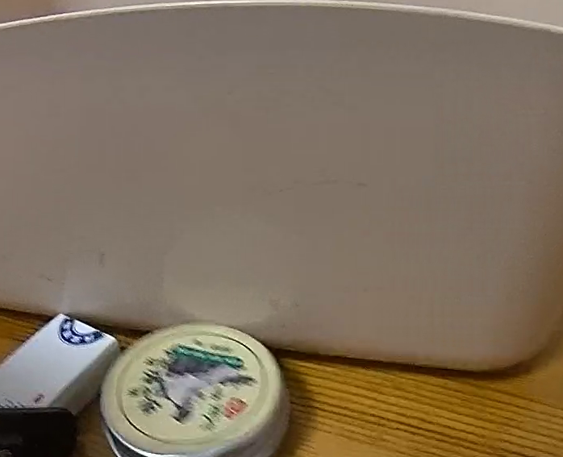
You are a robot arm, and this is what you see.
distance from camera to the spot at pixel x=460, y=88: 122 mm
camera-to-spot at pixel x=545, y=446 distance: 161 mm
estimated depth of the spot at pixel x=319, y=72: 127 mm
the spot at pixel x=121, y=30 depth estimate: 129 mm
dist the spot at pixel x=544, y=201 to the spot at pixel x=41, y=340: 161 mm
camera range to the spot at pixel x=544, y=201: 136 mm
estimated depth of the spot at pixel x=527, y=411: 174 mm
